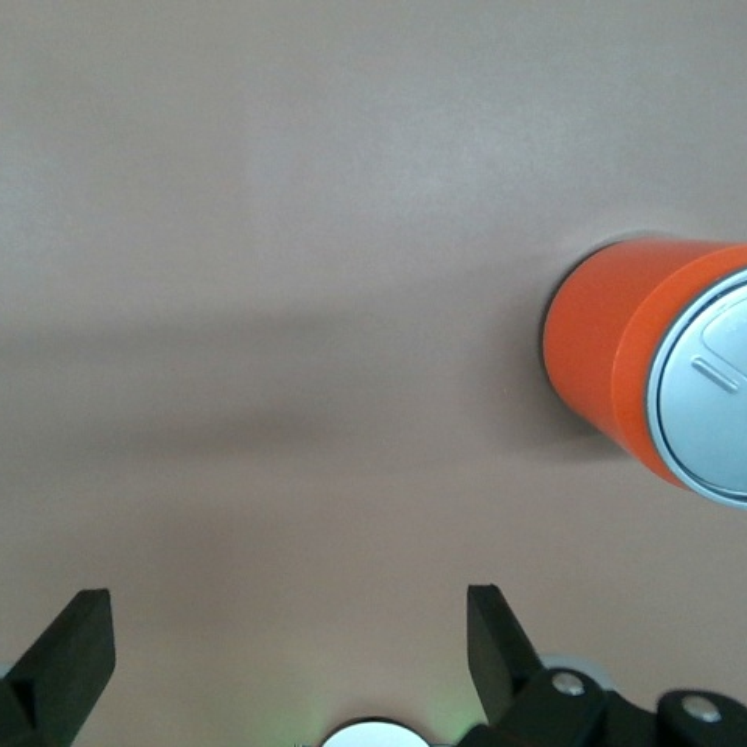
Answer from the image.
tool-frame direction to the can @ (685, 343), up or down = up
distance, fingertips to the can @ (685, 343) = 32.5 centimetres
